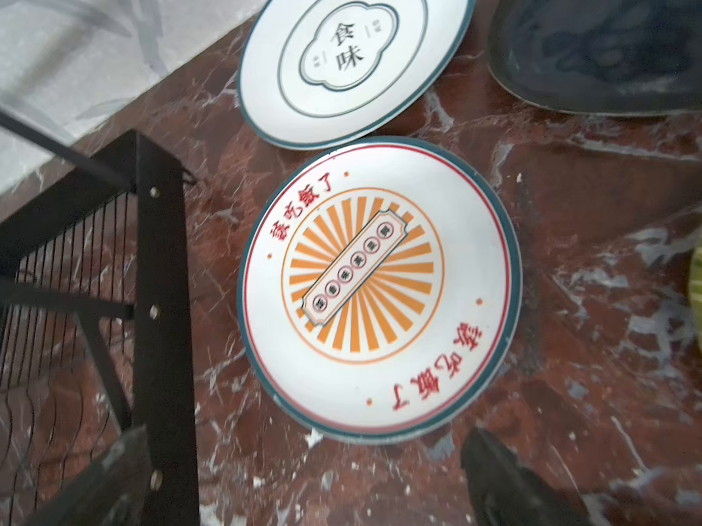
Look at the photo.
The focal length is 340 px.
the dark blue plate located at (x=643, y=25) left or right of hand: Right
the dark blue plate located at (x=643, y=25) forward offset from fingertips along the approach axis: 15.4 centimeters
